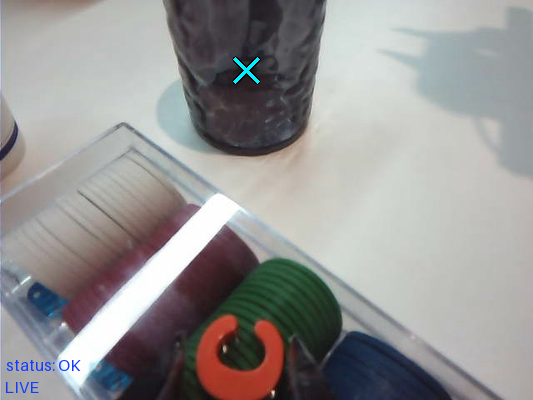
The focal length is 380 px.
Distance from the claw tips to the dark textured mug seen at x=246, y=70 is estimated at 0.12 m.
